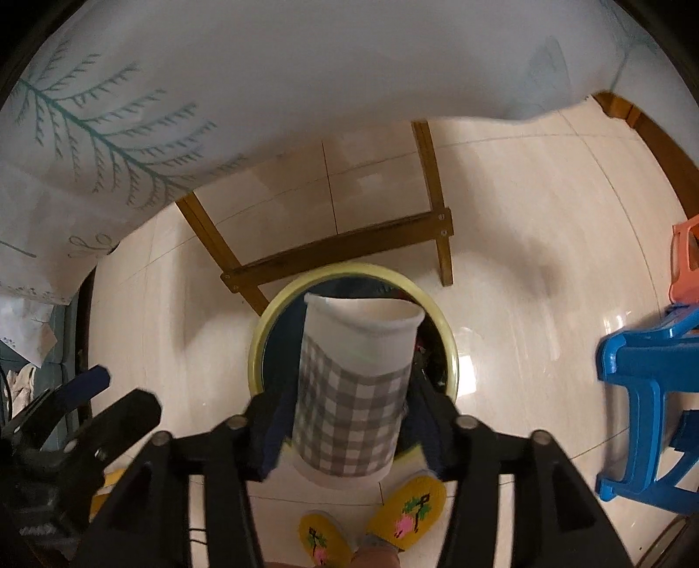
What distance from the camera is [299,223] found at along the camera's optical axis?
636mm

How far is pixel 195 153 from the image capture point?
0.063m

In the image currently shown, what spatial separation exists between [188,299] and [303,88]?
31.67 inches

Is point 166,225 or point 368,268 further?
point 166,225

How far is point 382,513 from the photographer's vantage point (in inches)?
15.67

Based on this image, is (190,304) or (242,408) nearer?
(242,408)

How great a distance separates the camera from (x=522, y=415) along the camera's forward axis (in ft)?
1.325

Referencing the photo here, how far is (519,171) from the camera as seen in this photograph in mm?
498

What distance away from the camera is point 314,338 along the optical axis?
11.0 cm

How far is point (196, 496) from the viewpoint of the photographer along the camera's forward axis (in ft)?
1.825

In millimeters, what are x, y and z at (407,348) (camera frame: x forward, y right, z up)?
(103, 23, -19)

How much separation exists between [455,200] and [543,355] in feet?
1.231

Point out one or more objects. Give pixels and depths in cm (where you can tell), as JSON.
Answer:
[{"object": "blue stool", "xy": [647, 393]}, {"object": "checked paper cup", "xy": [354, 393], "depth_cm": 10.2}]

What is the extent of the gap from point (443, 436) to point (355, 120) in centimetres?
10.0

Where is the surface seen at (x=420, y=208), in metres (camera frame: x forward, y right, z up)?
(0.557, 0.157, 0.205)

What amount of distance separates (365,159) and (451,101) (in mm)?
651

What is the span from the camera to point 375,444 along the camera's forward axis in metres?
0.106

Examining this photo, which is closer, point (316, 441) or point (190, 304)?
point (316, 441)
